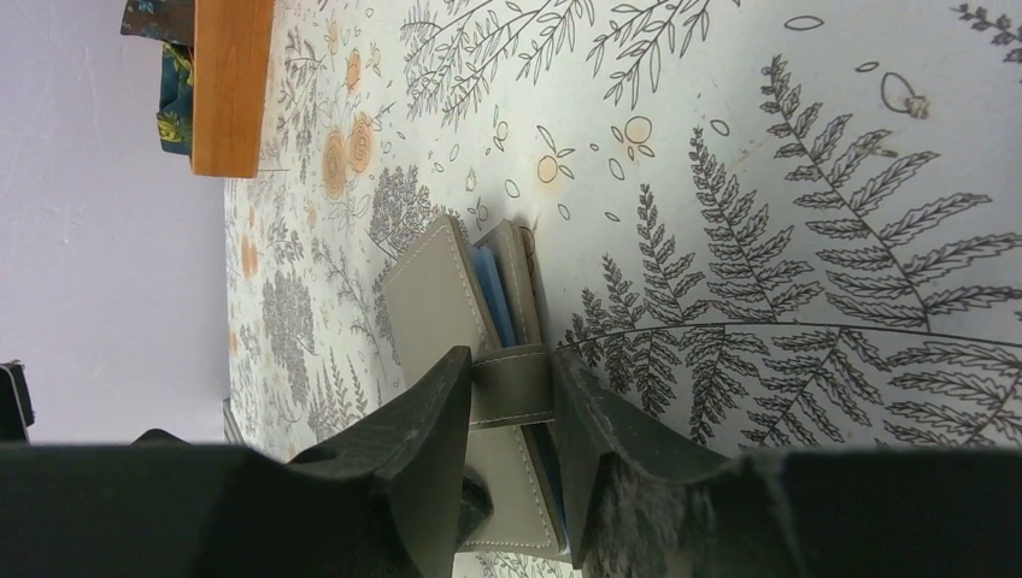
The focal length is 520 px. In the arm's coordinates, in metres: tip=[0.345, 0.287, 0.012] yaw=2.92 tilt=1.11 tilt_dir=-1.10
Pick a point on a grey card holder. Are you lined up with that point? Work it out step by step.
Grey card holder: at (438, 312)
Where the gripper would land if it went straight down: (513, 358)
Error right in the image ≈ -0.034 m
Error up in the image ≈ 0.011 m
Image right, in the arm's axes = (cos(yaw), sin(yaw)) = (cos(2.92), sin(2.92)) = (-0.976, 0.220)
Image up, in the arm's axes = (-sin(yaw), cos(yaw)) = (-0.220, -0.976)
Move = error right × image right + error up × image up = -0.034 × (-0.976, 0.220) + 0.011 × (-0.220, -0.976) = (0.031, -0.018) m
Target = tip + move = (0.345, 0.287) + (0.031, -0.018) = (0.376, 0.269) m
Distance to move = √(0.031² + (-0.018)²) = 0.036 m
Lined up (within 0.02 m)? 0.036 ≥ 0.02, so no
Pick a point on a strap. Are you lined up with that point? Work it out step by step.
Strap: at (512, 394)
Where the gripper would land if it went straight down: (513, 358)
Error right in the image ≈ 0.005 m
Error up in the image ≈ -0.008 m
Image right, in the arm's axes = (cos(yaw), sin(yaw)) = (cos(2.92), sin(2.92)) = (-0.976, 0.220)
Image up, in the arm's axes = (-sin(yaw), cos(yaw)) = (-0.220, -0.976)
Move = error right × image right + error up × image up = 0.005 × (-0.976, 0.220) + (-0.008) × (-0.220, -0.976) = (-0.003, 0.009) m
Target = tip + move = (0.345, 0.287) + (-0.003, 0.009) = (0.342, 0.296) m
Distance to move = √((-0.003)² + 0.009²) = 0.009 m
Lined up (within 0.02 m)? 0.009 < 0.02, so yes
